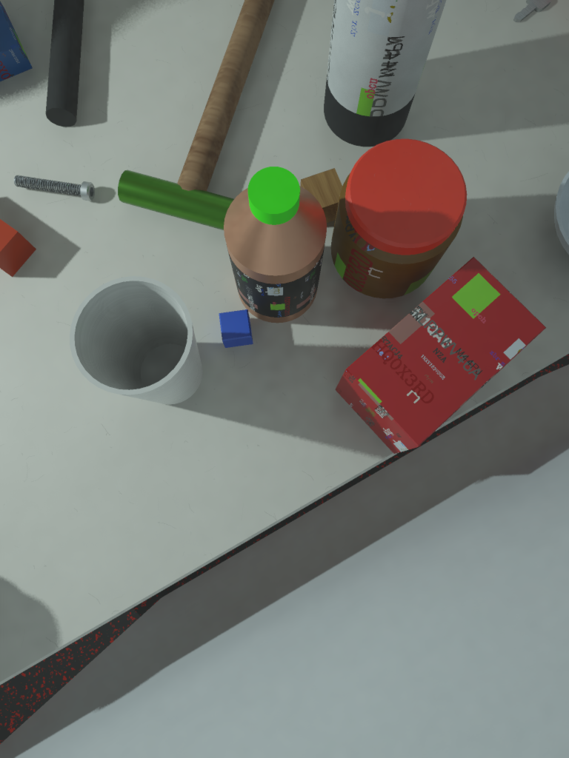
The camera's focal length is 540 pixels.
lens-to-box at (438, 357) distance: 35.7 cm.
more remote of the bolt at (57, 186) and the bottle at (275, 245): The bolt.
the hammer at (207, 136) depth: 45.0 cm.
estimated depth of the point at (187, 395): 41.6 cm.
farther one between the point at (437, 407) and the point at (527, 375): The point at (527, 375).
3D distance between the point at (527, 375) and the bolt at (57, 186): 42.4 cm.
